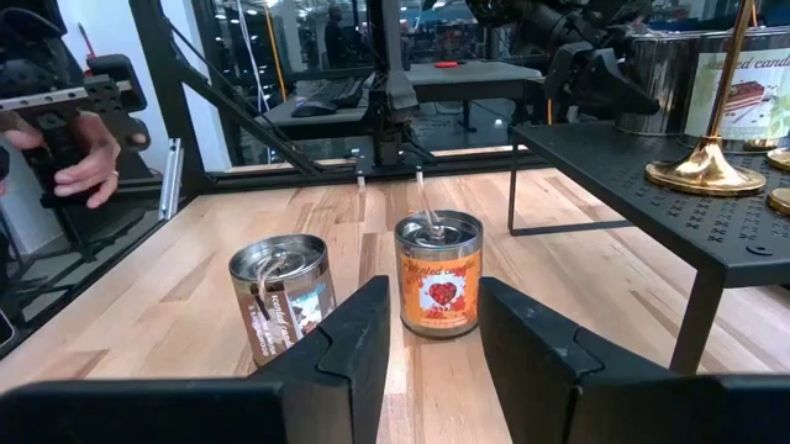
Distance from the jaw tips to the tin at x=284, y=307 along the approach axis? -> approx. 15.4 cm
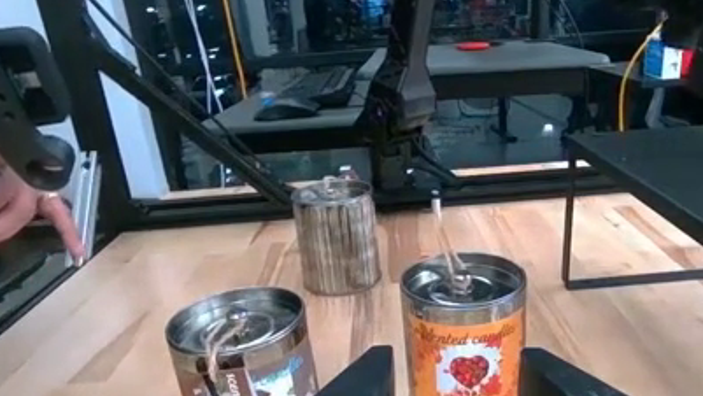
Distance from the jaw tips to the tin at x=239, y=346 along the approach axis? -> approx. 16.2 cm
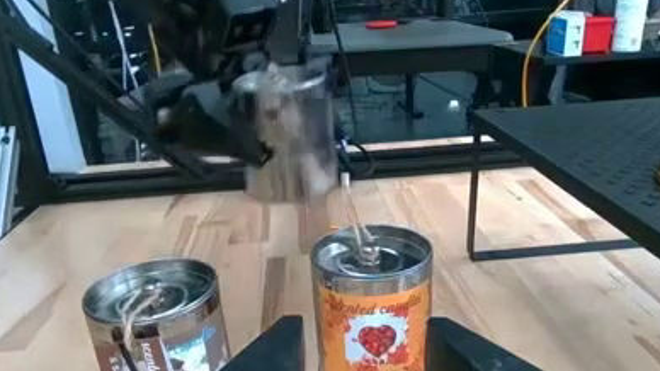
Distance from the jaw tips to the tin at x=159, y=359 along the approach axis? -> approx. 15.4 cm
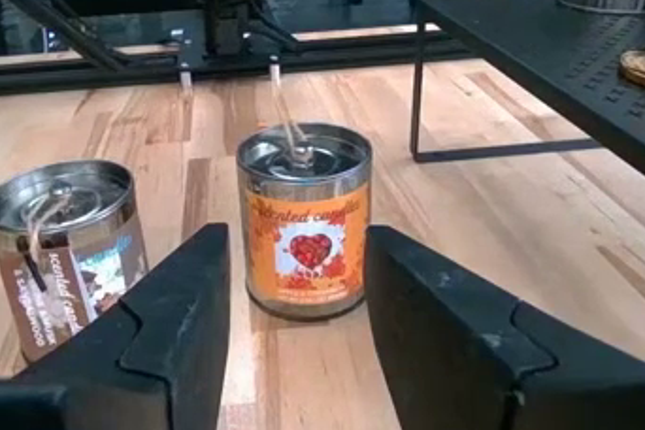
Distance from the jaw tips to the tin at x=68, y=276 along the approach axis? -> approx. 15.3 cm
